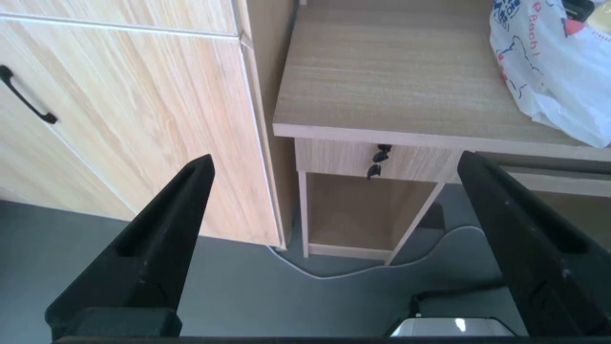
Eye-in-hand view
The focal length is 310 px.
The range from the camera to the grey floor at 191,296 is 100.3 cm.
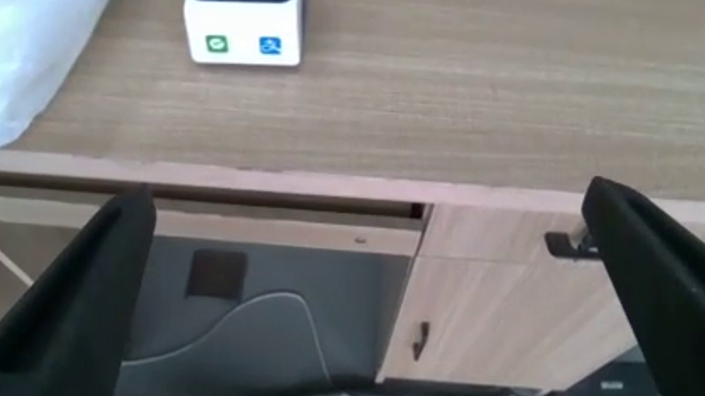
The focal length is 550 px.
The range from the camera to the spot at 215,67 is 47.2 cm.
